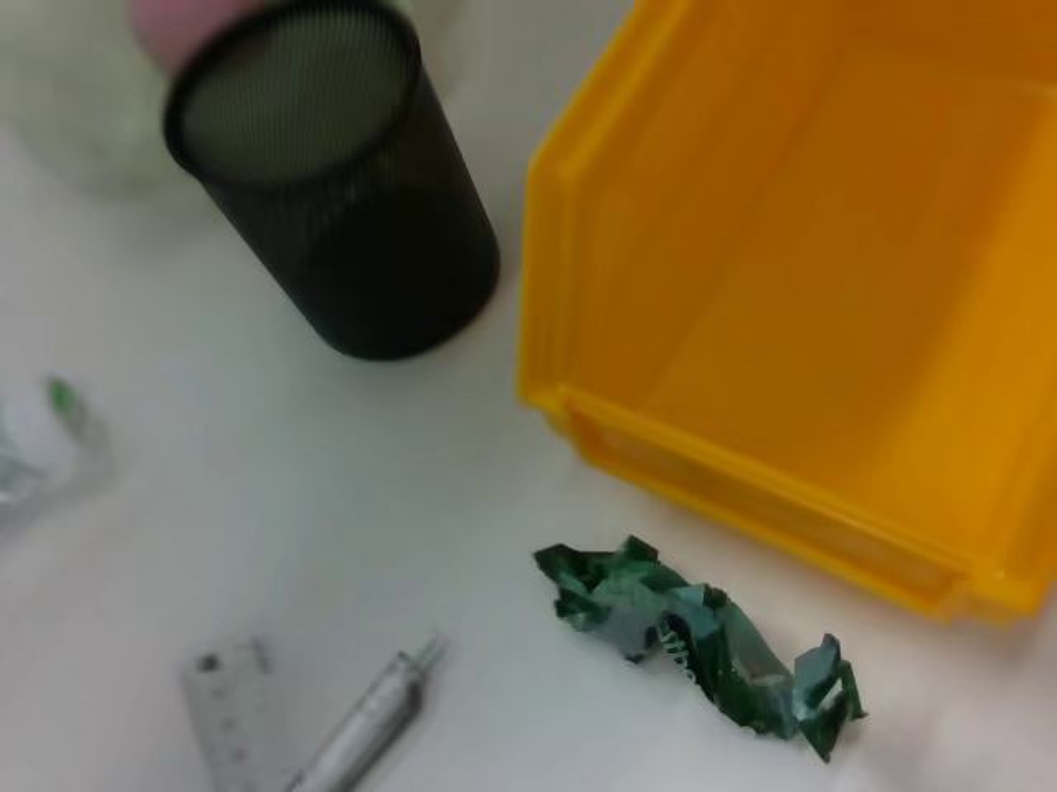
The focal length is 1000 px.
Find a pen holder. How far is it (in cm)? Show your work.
Position in the image: (331, 215)
Edges: (252, 252), (439, 99)
Size in pixels = √((439 − 252)² + (252 − 99)²) = 242 px
True size ≈ 7.9 cm
Depth = focal length × true size / size in pixels = 1000 × 7.9 / 242 = 32.6 cm
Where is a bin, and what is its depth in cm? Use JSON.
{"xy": [778, 296], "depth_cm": 35.3}
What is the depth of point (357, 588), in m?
0.331
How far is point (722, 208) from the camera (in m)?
0.350
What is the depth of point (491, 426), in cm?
35.3
